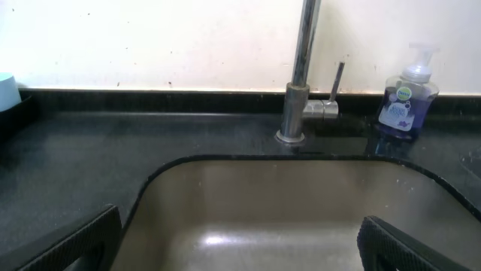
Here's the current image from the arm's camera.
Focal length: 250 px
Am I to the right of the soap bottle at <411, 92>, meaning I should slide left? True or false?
false

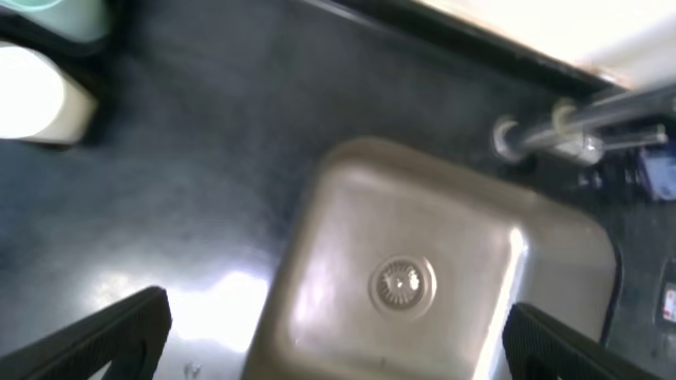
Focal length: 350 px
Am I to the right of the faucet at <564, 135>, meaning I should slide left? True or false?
false

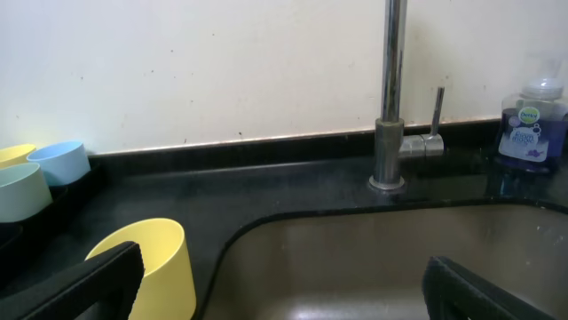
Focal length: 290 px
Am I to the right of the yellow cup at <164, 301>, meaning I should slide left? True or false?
true

